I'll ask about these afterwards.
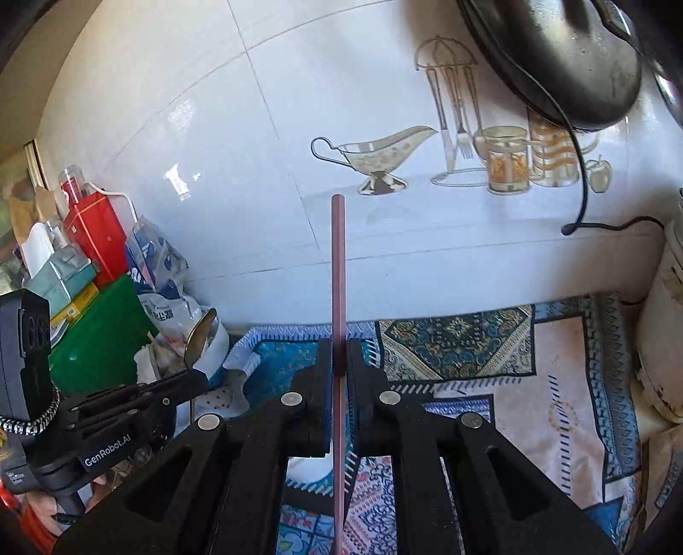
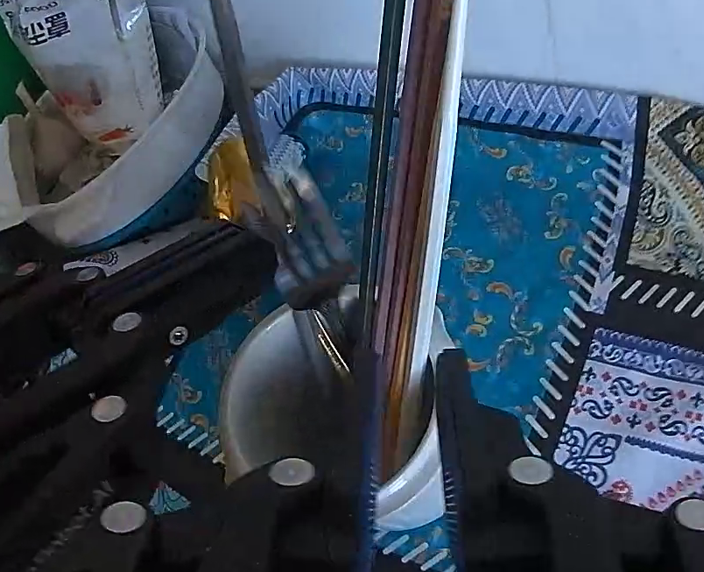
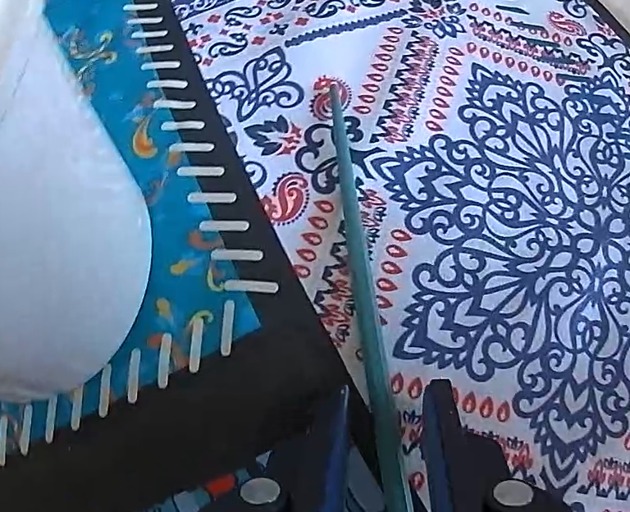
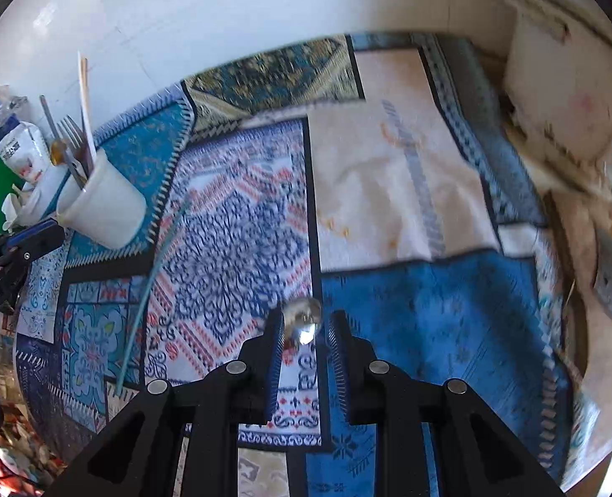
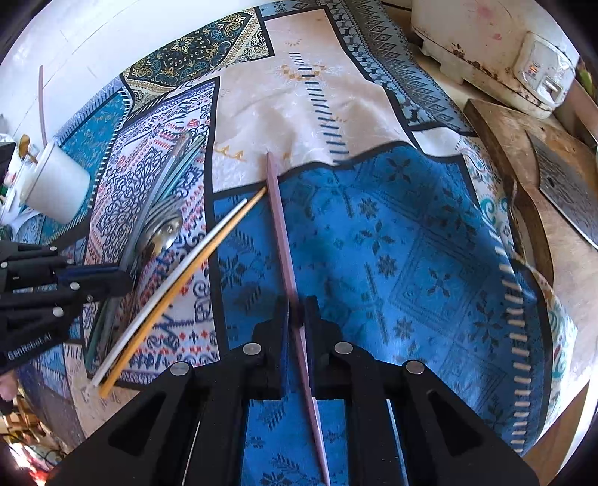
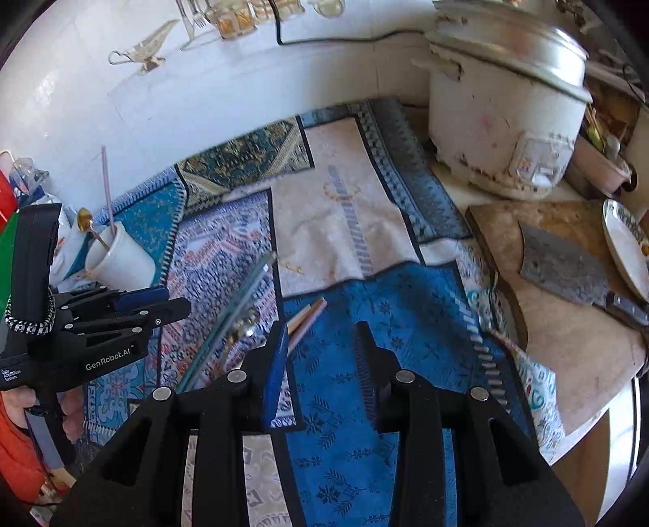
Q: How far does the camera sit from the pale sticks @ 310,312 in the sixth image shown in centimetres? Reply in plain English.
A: Along the camera's viewing axis, the pale sticks @ 310,312 in the sixth image shown is 25.5 centimeters out.
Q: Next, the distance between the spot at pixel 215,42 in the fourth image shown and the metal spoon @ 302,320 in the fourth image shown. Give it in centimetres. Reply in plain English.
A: The 3D distance between the spot at pixel 215,42 in the fourth image shown and the metal spoon @ 302,320 in the fourth image shown comes to 36.2 centimeters.
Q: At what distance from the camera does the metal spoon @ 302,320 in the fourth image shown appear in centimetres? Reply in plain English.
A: The metal spoon @ 302,320 in the fourth image shown is at a depth of 18.6 centimeters.
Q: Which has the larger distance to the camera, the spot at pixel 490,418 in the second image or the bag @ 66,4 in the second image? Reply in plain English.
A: Of the spot at pixel 490,418 in the second image and the bag @ 66,4 in the second image, the camera is farther from the bag @ 66,4 in the second image.
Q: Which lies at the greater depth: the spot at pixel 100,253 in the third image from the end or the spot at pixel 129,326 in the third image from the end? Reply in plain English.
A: Between the spot at pixel 129,326 in the third image from the end and the spot at pixel 100,253 in the third image from the end, the one that lies farther from the camera is the spot at pixel 100,253 in the third image from the end.
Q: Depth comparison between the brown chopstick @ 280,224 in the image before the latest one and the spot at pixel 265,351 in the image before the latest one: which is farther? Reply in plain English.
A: Checking the brown chopstick @ 280,224 in the image before the latest one against the spot at pixel 265,351 in the image before the latest one, the farther from the camera turns out to be the brown chopstick @ 280,224 in the image before the latest one.
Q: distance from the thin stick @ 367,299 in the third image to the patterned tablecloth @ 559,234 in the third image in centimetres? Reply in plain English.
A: The distance from the thin stick @ 367,299 in the third image to the patterned tablecloth @ 559,234 in the third image is 6.5 centimeters.
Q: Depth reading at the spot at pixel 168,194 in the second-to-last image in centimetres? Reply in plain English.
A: The camera depth at the spot at pixel 168,194 in the second-to-last image is 15.9 centimeters.
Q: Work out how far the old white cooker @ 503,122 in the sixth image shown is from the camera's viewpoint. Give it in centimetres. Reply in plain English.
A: Measured from the camera, the old white cooker @ 503,122 in the sixth image shown is 18.6 centimeters away.
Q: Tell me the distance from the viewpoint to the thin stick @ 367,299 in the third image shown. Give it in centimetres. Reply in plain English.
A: The camera is separated from the thin stick @ 367,299 in the third image shown by 13.5 centimeters.
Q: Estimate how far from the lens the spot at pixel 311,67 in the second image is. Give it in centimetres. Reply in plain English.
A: The estimated depth of the spot at pixel 311,67 in the second image from the camera is 35.8 centimeters.
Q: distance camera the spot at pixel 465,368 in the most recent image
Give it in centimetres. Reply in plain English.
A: From where the picture was taken, the spot at pixel 465,368 in the most recent image is about 19.1 centimeters away.
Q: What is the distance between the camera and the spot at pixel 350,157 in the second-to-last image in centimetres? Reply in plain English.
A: From where the picture was taken, the spot at pixel 350,157 in the second-to-last image is about 15.0 centimeters away.
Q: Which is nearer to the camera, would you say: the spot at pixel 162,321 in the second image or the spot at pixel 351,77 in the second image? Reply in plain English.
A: Comparing the spot at pixel 162,321 in the second image with the spot at pixel 351,77 in the second image, the nearer to the camera is the spot at pixel 162,321 in the second image.
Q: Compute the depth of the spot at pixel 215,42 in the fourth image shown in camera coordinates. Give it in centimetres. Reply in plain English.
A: Looking through the camera, the spot at pixel 215,42 in the fourth image shown is about 25.0 centimeters away.
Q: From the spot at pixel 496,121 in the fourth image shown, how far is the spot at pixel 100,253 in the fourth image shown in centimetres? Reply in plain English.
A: From the spot at pixel 496,121 in the fourth image shown to the spot at pixel 100,253 in the fourth image shown it is 54.5 centimeters.
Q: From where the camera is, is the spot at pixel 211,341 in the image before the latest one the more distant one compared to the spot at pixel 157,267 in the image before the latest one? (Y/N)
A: N.
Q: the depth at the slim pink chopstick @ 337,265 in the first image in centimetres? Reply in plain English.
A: The range from the camera to the slim pink chopstick @ 337,265 in the first image is 13.5 centimeters.
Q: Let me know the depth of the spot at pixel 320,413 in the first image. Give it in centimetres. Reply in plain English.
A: The range from the camera to the spot at pixel 320,413 in the first image is 7.1 centimeters.
